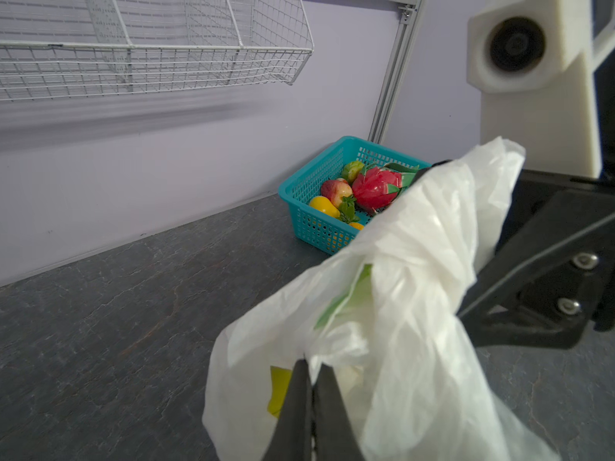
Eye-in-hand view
Estimate the distance from the camera to the pink dragon fruit at 374,187. Use metres. 0.566 metres
Estimate the distance from the camera to the point at 21,247. Use metres. 0.391 metres
Estimate the distance from the camera to the point at 33,329. Use metres. 0.341 metres
Estimate the distance from the camera to the point at 157,36. Use metres. 0.358 metres
